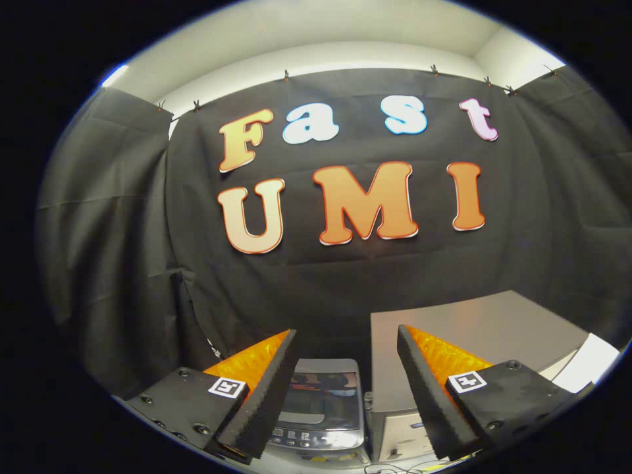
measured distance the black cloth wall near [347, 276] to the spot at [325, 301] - 15.7 centimeters
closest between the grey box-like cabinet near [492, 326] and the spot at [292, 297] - the grey box-like cabinet near [492, 326]
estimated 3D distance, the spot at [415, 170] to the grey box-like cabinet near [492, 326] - 68.6 centimeters
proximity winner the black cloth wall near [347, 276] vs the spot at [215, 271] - the black cloth wall near [347, 276]
